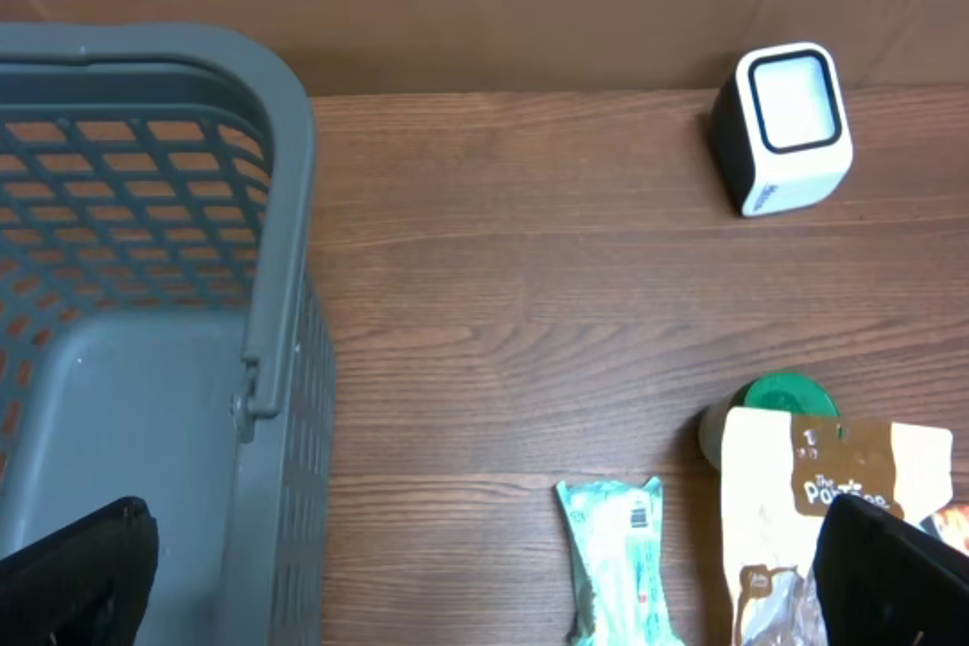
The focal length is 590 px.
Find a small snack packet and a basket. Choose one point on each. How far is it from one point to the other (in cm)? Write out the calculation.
Small snack packet: pixel (614, 510), depth ≈ 42.6 cm
Basket: pixel (112, 349), depth ≈ 46.2 cm
Offset across the image ≈ 40.8 cm
Depth offset = 46.2 - 42.6 = 3.6 cm
Total distance = √(offset across the image² + depth offset²) = √(40.8² + 3.6²) = 41.0 cm
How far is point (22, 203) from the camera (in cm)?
33.4
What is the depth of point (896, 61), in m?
0.562
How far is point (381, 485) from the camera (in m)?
0.454
